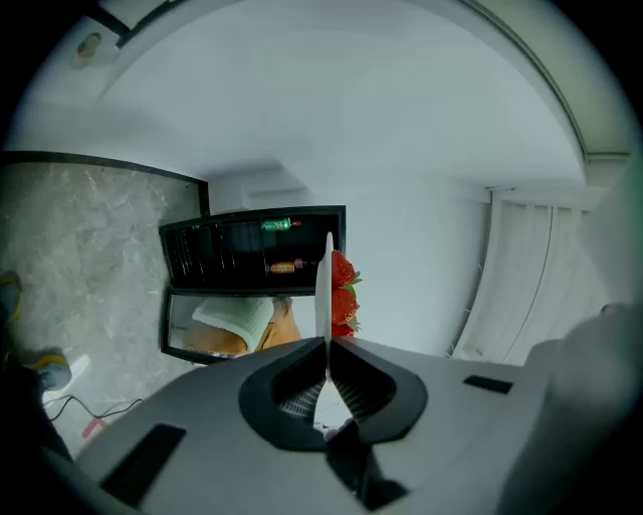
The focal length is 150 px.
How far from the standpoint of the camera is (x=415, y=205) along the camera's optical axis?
1.066 metres

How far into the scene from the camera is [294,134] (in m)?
0.520

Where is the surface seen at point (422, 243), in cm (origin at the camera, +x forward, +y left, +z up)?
(114.4, -83.2, 12.4)

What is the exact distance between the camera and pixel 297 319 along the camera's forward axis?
1175 millimetres

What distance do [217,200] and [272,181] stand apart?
1.504 ft

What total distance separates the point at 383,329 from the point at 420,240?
87.7cm

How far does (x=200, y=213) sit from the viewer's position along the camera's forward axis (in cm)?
97.6

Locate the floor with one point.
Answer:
(81, 242)

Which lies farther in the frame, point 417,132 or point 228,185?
point 228,185

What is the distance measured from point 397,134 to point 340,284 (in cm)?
71.8

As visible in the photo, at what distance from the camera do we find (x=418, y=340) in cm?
140.6

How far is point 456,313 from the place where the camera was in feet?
4.457

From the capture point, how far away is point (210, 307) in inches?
27.50

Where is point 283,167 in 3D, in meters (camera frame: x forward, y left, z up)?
(0.888, 0.261, 0.597)

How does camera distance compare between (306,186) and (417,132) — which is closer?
(417,132)

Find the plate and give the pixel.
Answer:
(325,287)

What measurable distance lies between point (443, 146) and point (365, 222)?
2.266 feet

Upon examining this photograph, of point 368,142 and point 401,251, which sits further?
point 401,251

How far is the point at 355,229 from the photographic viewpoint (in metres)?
1.099
